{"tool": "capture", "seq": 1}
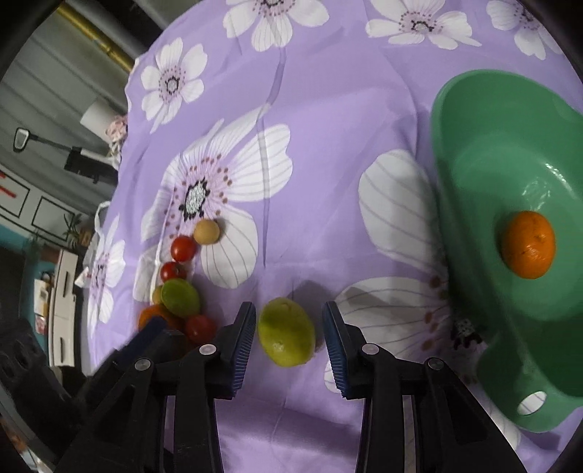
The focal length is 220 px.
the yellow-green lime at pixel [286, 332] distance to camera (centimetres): 12.2
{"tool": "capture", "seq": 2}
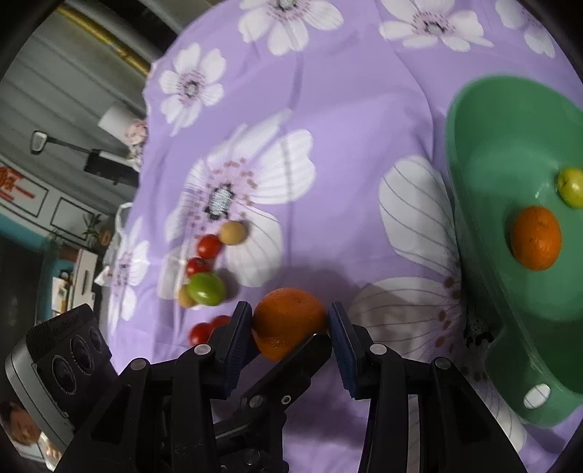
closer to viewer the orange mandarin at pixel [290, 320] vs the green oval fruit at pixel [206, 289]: orange mandarin
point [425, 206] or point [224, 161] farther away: point [224, 161]
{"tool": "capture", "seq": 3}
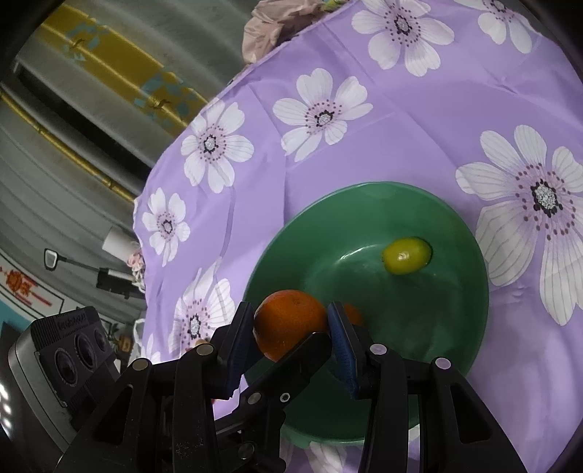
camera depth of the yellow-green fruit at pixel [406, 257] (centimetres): 17.8
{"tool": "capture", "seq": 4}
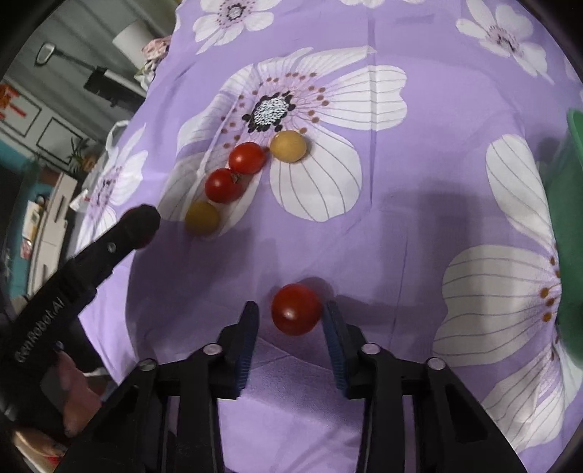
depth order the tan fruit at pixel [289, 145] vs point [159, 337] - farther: tan fruit at pixel [289, 145]
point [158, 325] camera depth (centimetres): 13.1
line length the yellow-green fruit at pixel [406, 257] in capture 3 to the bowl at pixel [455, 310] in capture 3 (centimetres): 6.4
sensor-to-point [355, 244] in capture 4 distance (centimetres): 13.2
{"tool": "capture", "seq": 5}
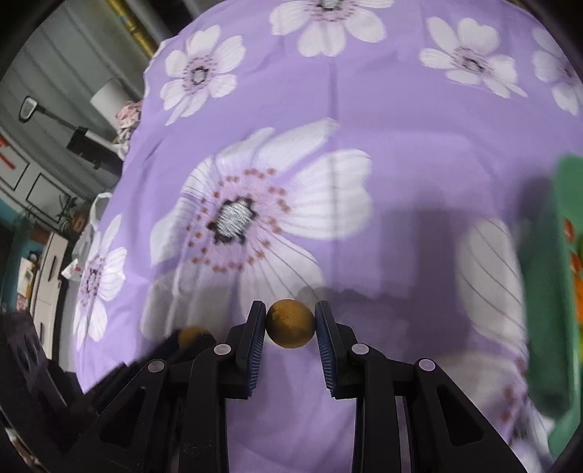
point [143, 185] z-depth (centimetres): 30.8
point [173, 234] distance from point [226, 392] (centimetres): 17.4
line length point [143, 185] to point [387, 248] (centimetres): 37.0
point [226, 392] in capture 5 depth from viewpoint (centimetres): 6.4
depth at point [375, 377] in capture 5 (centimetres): 6.1
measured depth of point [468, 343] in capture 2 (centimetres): 8.9
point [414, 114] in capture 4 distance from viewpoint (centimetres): 13.3
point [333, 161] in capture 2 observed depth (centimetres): 18.8
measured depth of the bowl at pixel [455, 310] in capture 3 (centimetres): 14.0
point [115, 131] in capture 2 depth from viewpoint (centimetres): 76.1
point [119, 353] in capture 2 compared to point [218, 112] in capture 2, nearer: point [119, 353] in capture 2
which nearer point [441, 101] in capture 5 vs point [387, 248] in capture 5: point [387, 248] in capture 5
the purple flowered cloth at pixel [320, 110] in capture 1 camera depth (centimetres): 17.9
